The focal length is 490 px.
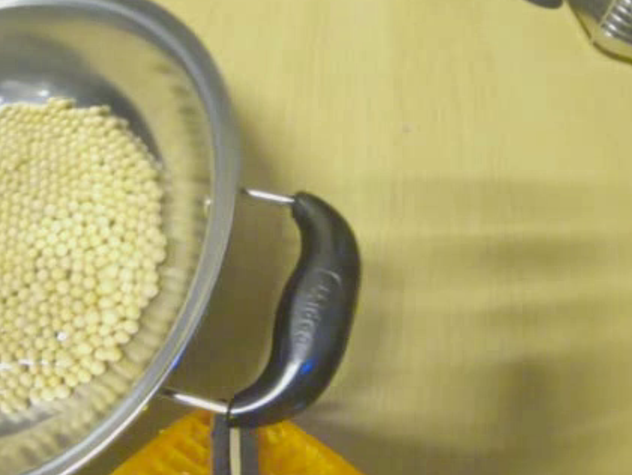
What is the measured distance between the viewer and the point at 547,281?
0.222 metres

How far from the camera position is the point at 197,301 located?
131mm

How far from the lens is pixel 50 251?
0.656 feet

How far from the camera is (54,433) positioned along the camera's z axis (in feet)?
0.497

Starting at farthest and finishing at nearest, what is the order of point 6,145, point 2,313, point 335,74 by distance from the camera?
1. point 335,74
2. point 6,145
3. point 2,313

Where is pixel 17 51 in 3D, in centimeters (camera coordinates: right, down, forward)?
(-16.1, -11.7, 20.9)

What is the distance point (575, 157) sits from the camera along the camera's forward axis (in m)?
0.260

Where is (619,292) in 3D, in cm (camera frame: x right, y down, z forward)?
(16.6, 3.5, 22.3)

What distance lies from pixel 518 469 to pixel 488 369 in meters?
0.056

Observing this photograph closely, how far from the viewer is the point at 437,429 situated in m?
0.186

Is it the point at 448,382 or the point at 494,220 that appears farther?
the point at 494,220

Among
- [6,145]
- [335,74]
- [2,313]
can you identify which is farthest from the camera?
[335,74]

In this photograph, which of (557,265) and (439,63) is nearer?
(557,265)

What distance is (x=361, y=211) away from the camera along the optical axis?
0.755 ft

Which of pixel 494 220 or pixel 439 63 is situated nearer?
pixel 494 220

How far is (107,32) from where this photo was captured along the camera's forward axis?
0.194 meters

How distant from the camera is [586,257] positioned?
0.755ft

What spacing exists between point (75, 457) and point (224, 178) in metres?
0.107

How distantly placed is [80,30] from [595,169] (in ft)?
0.992

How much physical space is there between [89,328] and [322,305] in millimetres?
112

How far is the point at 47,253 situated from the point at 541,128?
28.6 centimetres

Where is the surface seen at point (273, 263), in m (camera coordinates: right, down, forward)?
(-0.019, 0.013, 0.214)

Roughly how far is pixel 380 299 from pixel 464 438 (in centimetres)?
8.0
